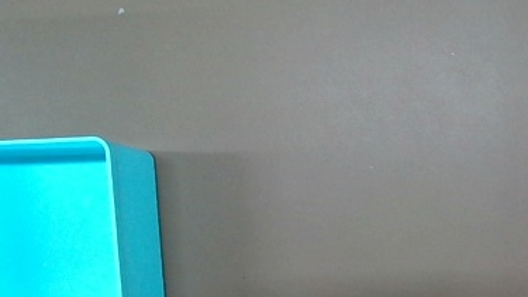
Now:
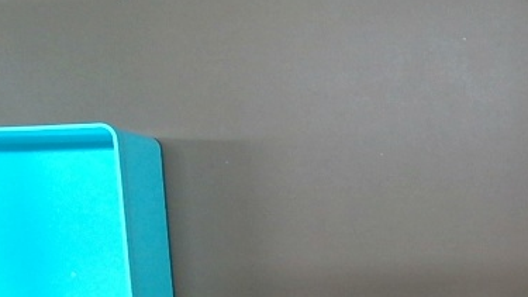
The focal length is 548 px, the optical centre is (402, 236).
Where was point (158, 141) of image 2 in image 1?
[151, 154]
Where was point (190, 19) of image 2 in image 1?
[184, 34]
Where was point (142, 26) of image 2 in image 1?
[137, 41]
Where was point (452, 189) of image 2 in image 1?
[441, 201]
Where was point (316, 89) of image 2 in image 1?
[306, 103]
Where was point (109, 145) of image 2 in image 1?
[101, 158]
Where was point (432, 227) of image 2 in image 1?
[422, 239]
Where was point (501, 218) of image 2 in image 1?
[490, 230]
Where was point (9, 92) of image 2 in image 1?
[6, 106]
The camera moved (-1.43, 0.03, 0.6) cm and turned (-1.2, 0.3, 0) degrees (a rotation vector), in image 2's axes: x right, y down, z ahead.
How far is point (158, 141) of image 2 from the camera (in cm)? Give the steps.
Same point in image 1: (151, 154)
Lens distortion: small
Without the rotation = (151, 154) rotated by (1.2, -0.3, 0) degrees = (147, 142)
Shift in x = 147 - 158 = -11 px
Pixels from centre = 147 - 402 = -255 px
Depth = (focal length * move right - pixels from centre * move ahead) / shift = (548 * (-1.43) - (-255) * 0.6) / (-11) = (-783.64 - (-153)) / (-11) = -630.64 / (-11) = 57.3 cm
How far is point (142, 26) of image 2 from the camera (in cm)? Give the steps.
Same point in image 1: (137, 41)
Lens distortion: small
Without the rotation = (137, 41) rotated by (1.2, -0.3, 0) degrees = (131, 27)
Shift in x = 131 - 142 = -11 px
Pixels from centre = 131 - 402 = -271 px
Depth = (focal length * move right - pixels from centre * move ahead) / shift = (548 * (-1.43) - (-271) * 0.6) / (-11) = (-783.64 - (-162.6)) / (-11) = -621.04 / (-11) = 56.5 cm
